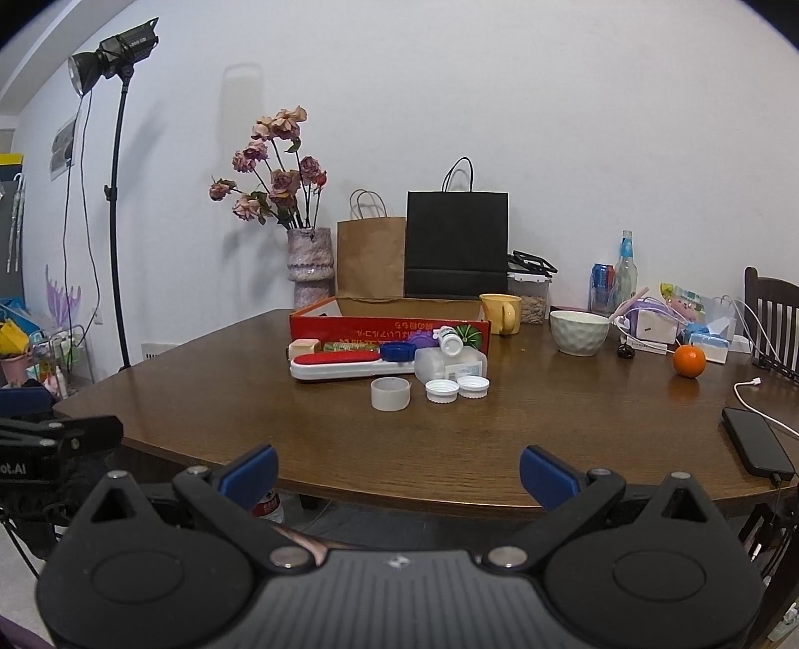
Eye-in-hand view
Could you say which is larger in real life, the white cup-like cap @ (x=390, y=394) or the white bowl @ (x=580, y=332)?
white bowl
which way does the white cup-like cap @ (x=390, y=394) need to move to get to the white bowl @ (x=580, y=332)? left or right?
right
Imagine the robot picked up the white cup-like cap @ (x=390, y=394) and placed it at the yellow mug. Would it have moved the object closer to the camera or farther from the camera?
farther
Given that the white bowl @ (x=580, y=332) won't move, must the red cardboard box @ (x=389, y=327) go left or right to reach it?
right
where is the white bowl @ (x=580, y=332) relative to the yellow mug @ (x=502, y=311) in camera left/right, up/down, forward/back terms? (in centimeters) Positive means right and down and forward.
(+10.4, +5.2, -15.5)
